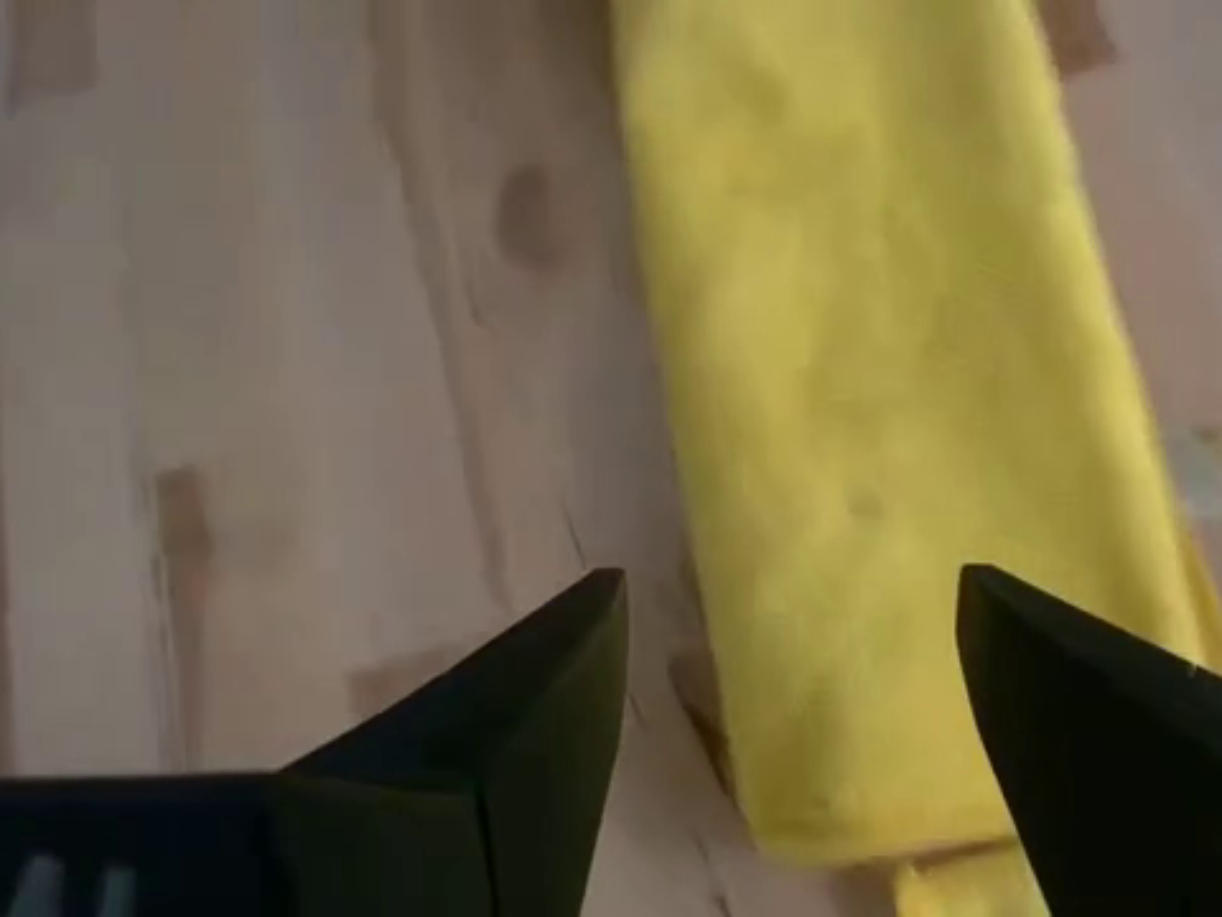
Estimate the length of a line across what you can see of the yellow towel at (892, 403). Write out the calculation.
Real size ~ 9.1 cm
Edges: (677, 442), (1131, 361)
Apparent size = sqrt((1131 - 677)**2 + (442 - 361)**2) = 461 px
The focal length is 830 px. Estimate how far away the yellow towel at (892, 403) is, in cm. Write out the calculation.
Depth = focal length * real size / apparent size = 830 * 9.1 / 461 = 16.4 cm
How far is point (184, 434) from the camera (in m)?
0.217
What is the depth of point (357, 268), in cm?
22.1
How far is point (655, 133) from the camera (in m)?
0.189
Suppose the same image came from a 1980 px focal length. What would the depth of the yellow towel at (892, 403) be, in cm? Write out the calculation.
Depth = focal length * real size / apparent size = 1980 * 9.1 / 461 = 39.1 cm
